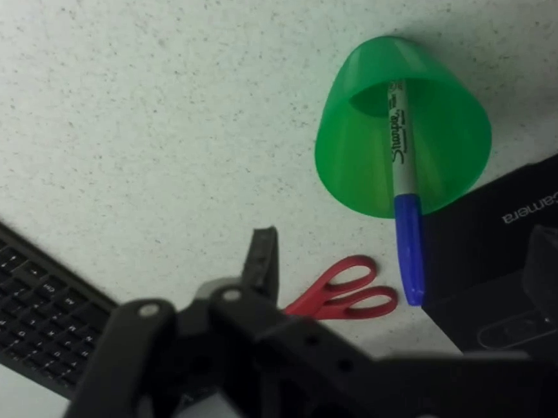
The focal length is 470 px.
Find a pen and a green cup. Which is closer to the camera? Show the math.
Pen: pixel (404, 186), depth ≈ 22.3 cm
Green cup: pixel (355, 166), depth ≈ 24.9 cm
Depths: 22.3 < 24.9
Closer: pen
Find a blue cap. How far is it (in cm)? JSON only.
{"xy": [410, 248], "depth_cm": 21.3}
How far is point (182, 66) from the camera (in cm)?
27.1
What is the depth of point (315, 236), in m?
0.355
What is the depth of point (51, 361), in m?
0.432
